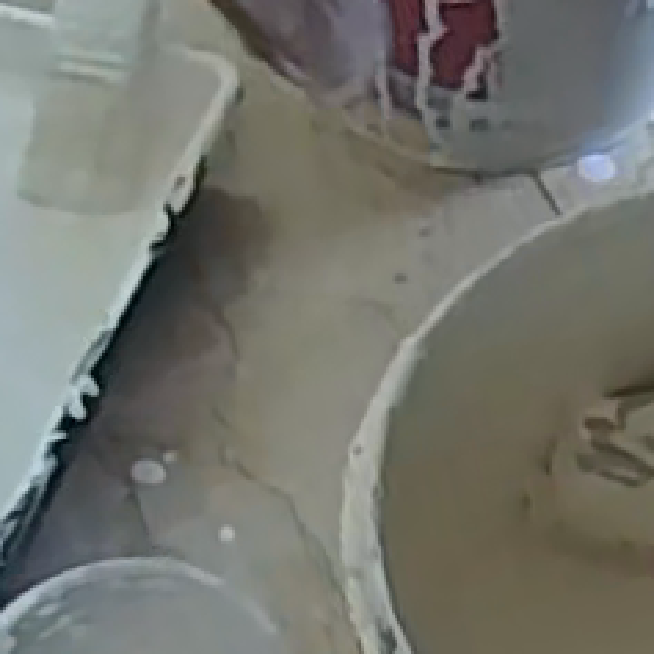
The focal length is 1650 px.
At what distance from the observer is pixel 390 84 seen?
63.0 centimetres

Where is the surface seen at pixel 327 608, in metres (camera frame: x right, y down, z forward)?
(0.000, 0.096, 0.558)

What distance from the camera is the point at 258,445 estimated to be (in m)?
0.587

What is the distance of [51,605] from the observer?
43.4cm

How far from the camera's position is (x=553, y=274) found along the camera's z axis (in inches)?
16.14

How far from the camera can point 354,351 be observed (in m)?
0.606

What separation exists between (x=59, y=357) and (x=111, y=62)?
108 mm

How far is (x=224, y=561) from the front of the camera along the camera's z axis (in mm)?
567

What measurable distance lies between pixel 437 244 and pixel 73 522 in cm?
17.1

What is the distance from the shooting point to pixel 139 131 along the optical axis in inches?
24.20

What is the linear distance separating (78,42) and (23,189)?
0.182 ft

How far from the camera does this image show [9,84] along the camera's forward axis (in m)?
0.653

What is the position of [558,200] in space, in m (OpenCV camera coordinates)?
(0.090, -0.049, 0.641)

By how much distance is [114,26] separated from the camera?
1.997 feet

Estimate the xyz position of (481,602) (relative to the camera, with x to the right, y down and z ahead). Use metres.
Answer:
(0.065, 0.117, 0.691)
